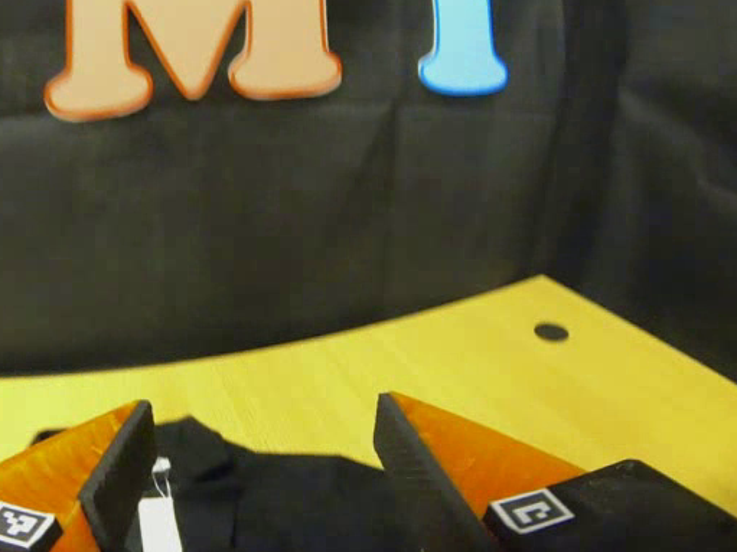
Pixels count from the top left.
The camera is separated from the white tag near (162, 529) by 28.2 centimeters.
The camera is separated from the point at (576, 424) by 45.9 centimeters.
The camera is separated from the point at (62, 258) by 41.7 centimeters.
